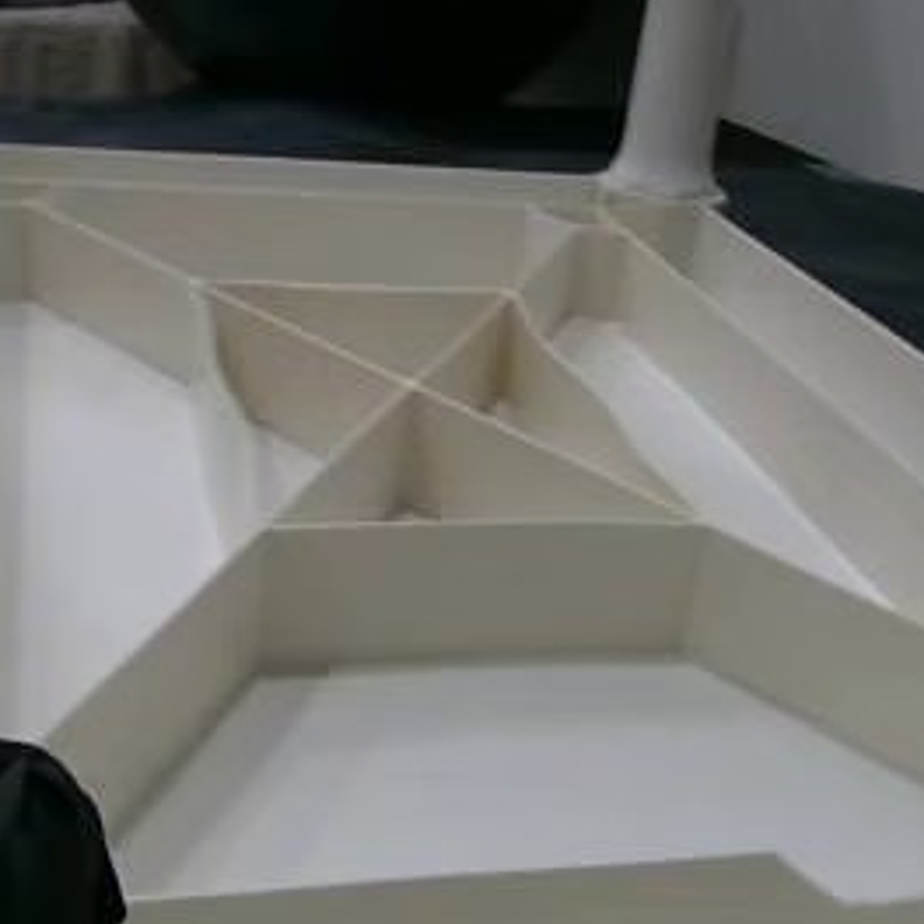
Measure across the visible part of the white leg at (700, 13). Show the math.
Physical span ~ 3.5 cm
Edges: (648, 5), (734, 19)
Span in pixels = sqrt((734 - 648)**2 + (19 - 5)**2) = 87 px
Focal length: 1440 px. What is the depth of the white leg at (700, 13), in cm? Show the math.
Depth = focal length * physical span / span in pixels = 1440 * 3.5 / 87 = 57.9 cm
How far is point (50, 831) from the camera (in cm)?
9.3
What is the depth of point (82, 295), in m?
0.46
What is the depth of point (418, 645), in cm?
31.6
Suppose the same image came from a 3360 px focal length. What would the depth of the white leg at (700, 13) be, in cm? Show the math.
Depth = focal length * physical span / span in pixels = 3360 * 3.5 / 87 = 135.2 cm
